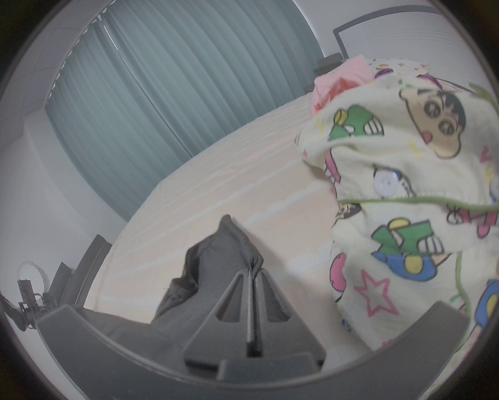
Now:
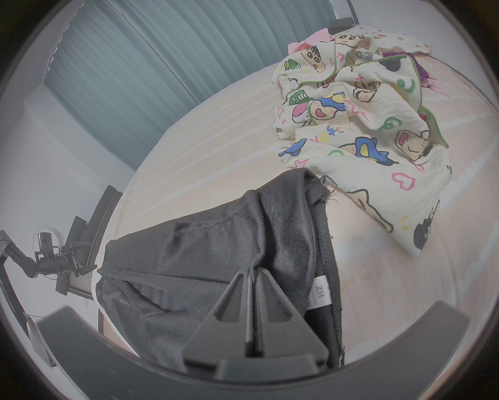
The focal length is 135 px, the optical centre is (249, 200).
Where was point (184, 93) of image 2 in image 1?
[177, 145]
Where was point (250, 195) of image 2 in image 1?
moved
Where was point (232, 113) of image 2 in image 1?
[227, 194]
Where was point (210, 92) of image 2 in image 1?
[204, 143]
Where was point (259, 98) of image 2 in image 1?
[268, 168]
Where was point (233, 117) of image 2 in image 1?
[230, 206]
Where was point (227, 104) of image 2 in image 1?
[219, 169]
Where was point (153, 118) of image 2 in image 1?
[146, 169]
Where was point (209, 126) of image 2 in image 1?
[195, 211]
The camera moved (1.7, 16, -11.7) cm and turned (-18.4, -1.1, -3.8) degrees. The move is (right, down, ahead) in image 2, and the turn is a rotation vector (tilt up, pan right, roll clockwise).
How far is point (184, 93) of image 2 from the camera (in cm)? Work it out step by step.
Match in image 1: (177, 145)
Lens distortion: too large to triangulate
Depth by eye ~ 110.5 cm
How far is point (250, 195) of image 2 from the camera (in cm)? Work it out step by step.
Match in image 1: it moved, so can't triangulate
Depth by eye ~ 12.3 cm
